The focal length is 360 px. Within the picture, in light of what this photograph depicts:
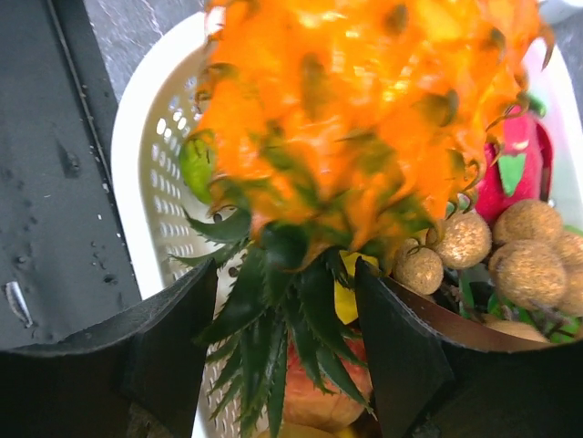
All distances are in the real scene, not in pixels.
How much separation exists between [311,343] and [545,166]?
160mm

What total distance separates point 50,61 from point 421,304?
0.774 feet

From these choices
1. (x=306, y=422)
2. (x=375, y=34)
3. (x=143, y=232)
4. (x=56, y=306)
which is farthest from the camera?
(x=56, y=306)

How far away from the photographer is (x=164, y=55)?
139mm

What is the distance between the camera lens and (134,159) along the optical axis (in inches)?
5.40

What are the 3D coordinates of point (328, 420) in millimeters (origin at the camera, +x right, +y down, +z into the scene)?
(19, 101, 178)

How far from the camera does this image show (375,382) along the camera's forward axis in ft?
0.372

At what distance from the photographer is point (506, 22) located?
3.24 inches

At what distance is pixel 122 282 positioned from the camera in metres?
0.216

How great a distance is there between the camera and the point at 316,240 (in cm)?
9.6

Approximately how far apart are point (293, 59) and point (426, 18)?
2.9 cm

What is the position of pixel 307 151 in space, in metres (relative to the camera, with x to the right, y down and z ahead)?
(0.004, -0.016, 0.083)

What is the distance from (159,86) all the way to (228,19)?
0.211 feet

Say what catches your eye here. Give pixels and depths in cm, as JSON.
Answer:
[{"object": "white slotted basket", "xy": [150, 173], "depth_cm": 15.2}, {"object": "orange toy pineapple", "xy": [355, 100], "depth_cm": 7.9}]

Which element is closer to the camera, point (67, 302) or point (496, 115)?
point (496, 115)

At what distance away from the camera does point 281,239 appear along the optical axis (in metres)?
0.095

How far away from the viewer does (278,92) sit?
0.270 feet

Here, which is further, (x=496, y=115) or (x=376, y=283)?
(x=376, y=283)
